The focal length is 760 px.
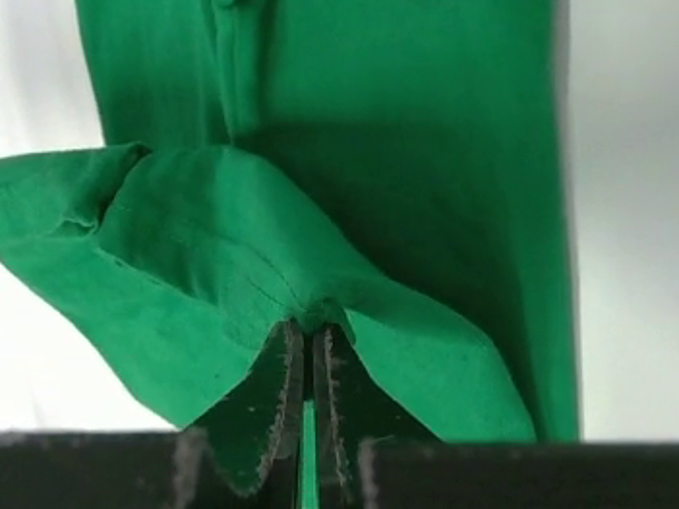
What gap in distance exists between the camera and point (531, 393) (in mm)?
215

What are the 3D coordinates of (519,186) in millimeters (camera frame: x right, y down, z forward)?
(46, -19, 198)

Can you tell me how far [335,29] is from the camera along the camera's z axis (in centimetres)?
21.7

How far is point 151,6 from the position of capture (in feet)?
0.93

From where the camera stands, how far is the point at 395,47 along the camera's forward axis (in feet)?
0.68

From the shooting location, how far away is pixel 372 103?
0.728ft

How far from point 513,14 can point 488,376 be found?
0.311ft

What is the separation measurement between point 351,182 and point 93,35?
150mm

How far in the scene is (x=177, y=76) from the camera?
0.28 meters

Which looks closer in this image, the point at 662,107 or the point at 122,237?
the point at 662,107

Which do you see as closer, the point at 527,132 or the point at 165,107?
the point at 527,132

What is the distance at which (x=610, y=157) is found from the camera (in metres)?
0.18

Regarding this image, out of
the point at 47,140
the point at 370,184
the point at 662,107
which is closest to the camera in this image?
the point at 662,107

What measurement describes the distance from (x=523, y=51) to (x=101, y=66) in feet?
0.66

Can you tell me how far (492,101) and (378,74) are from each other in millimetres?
38

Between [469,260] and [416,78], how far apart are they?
0.05m

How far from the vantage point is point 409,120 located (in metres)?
0.21

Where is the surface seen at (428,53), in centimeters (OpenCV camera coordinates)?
(2.3, -5.5, 20.0)

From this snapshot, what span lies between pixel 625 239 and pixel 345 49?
94 mm

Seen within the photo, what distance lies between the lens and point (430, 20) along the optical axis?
19.4 centimetres

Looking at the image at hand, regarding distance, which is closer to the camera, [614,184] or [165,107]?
[614,184]

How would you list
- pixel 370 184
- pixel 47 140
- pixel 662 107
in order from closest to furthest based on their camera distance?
1. pixel 662 107
2. pixel 370 184
3. pixel 47 140

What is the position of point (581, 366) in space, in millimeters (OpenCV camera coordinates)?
(67, 30, 214)
